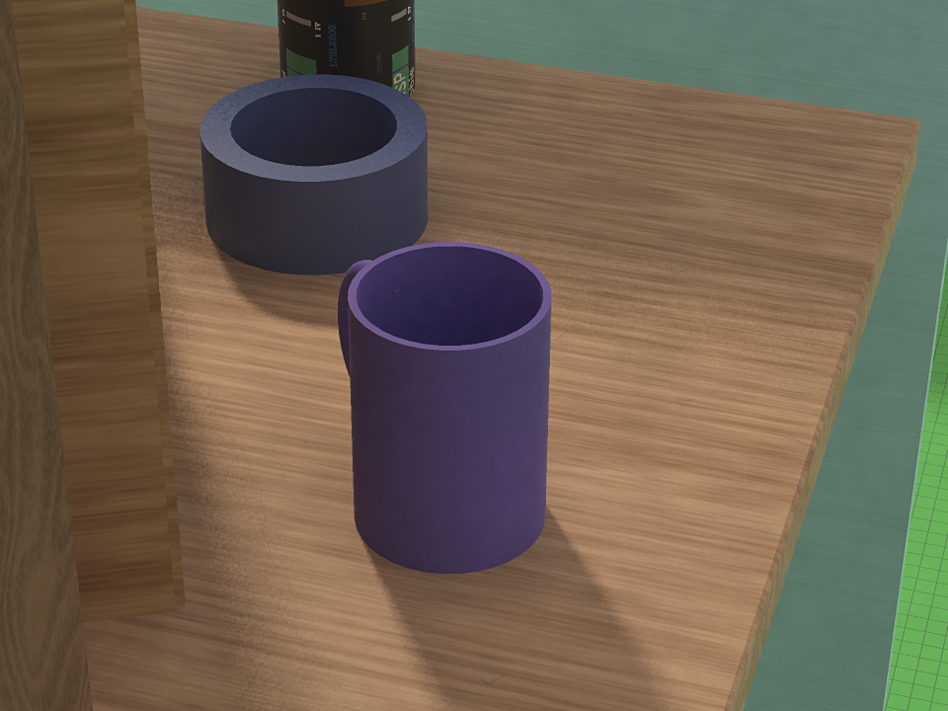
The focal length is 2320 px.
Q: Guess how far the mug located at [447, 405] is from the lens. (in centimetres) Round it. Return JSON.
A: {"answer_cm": 82}
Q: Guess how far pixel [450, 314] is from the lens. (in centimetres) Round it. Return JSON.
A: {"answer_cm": 88}
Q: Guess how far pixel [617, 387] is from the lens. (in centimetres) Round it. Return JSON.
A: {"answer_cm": 97}
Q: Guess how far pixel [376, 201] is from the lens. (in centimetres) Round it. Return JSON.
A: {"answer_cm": 103}
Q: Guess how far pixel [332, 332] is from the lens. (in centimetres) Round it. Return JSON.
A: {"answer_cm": 100}
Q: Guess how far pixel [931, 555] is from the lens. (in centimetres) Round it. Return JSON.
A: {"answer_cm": 209}
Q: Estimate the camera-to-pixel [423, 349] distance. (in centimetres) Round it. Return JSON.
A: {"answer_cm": 81}
